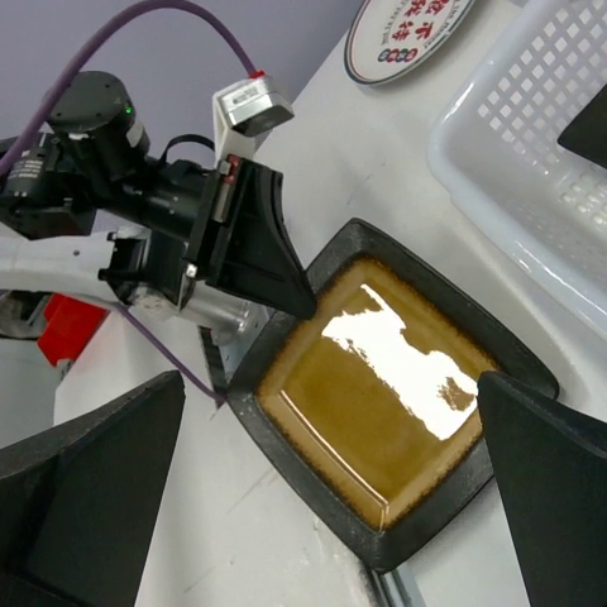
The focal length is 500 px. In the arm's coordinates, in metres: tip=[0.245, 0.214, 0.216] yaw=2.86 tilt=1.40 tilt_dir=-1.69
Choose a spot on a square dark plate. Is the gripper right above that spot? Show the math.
Square dark plate: pixel (381, 549)
Where the gripper would land: (593, 476)
Offset right in the image ≈ -0.142 m
Offset up in the image ≈ -0.035 m
Image right, in the arm's axes = (cos(yaw), sin(yaw)) = (cos(2.86), sin(2.86)) = (-0.961, 0.278)
Image up, in the arm's axes = (-sin(yaw), cos(yaw)) = (-0.278, -0.961)
Move = offset right * image right + offset up * image up = -0.142 * (-0.961, 0.278) + (-0.035) * (-0.278, -0.961) = (0.146, -0.006) m
Goal = tip + move = (0.245, 0.214) + (0.146, -0.006) = (0.391, 0.208) m
Distance to move = sqrt(0.146^2 + (-0.006)^2) = 0.146 m
Lined up (within 0.02 m)? 0.146 >= 0.02, so no
